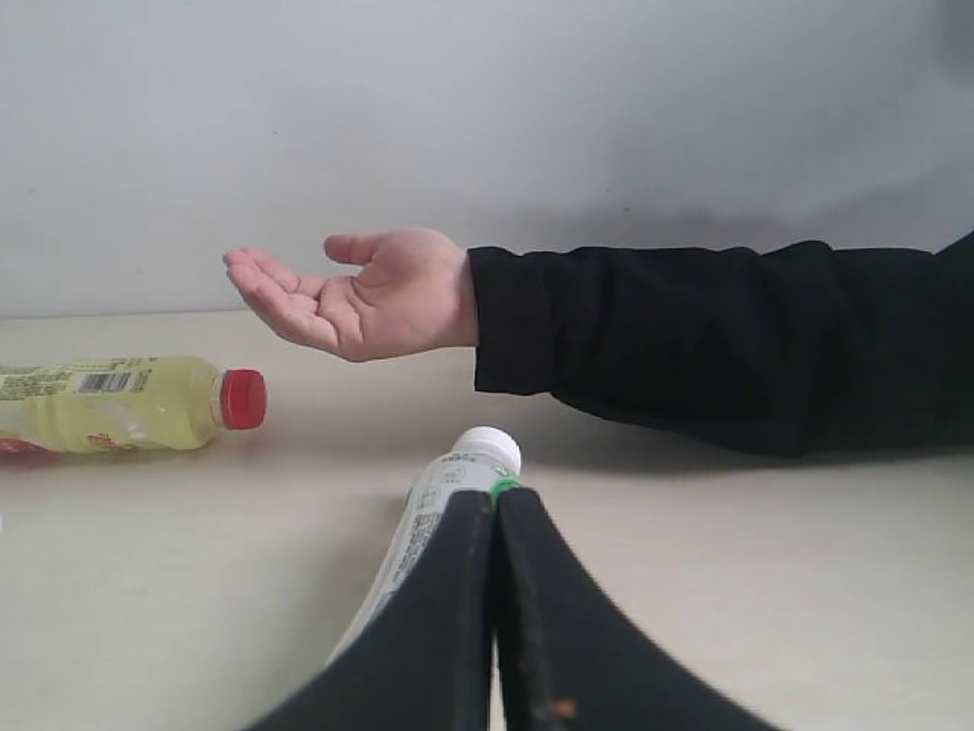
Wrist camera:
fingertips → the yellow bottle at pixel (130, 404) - 42 centimetres.
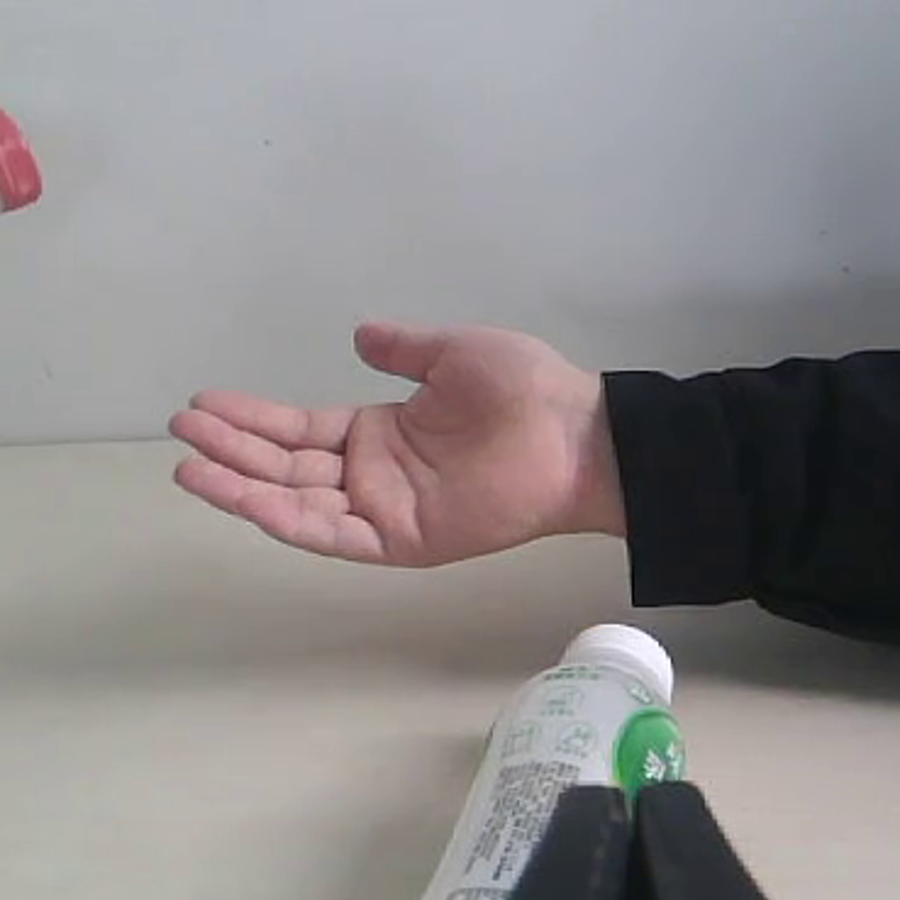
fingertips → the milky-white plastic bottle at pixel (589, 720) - 23 centimetres.
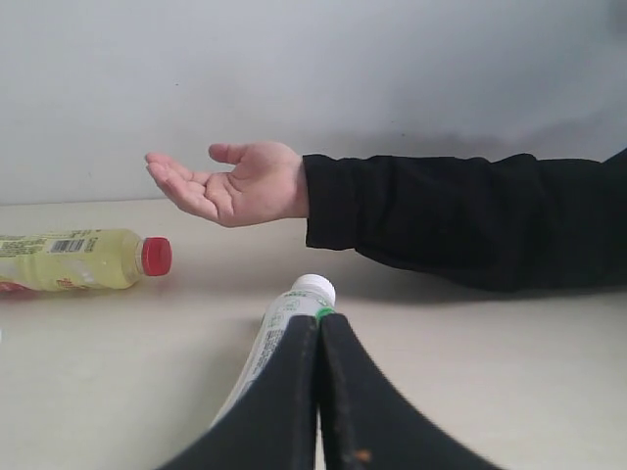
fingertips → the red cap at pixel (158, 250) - 41 centimetres.
